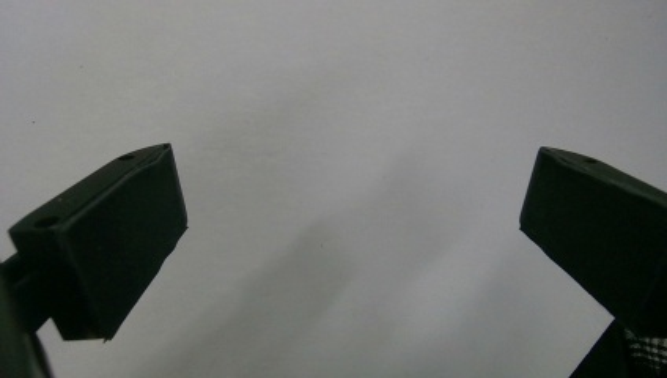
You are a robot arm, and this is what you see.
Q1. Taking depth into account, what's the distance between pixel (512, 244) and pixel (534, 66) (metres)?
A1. about 0.109 metres

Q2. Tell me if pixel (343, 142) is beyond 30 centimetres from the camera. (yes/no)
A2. no

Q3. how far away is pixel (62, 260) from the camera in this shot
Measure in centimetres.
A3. about 5.5 centimetres

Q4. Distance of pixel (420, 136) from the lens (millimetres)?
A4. about 173 millimetres

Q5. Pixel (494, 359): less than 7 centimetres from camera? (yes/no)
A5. no

